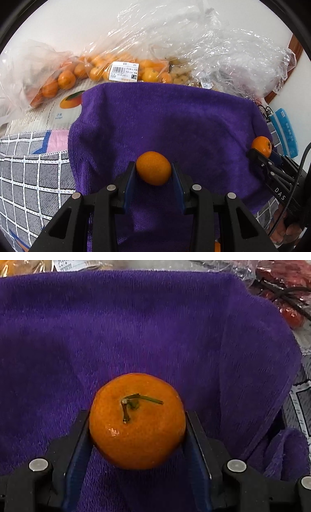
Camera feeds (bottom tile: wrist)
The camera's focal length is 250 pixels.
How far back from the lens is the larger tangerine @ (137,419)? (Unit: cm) Roughly 9.5 centimeters
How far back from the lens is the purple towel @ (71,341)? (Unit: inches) Roughly 6.9 inches
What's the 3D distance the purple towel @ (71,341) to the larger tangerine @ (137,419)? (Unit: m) Roughly 0.107 meters
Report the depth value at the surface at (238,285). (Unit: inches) Roughly 6.5 inches
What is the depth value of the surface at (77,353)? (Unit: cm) Roughly 17.0 centimeters
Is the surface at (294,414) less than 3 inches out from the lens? No
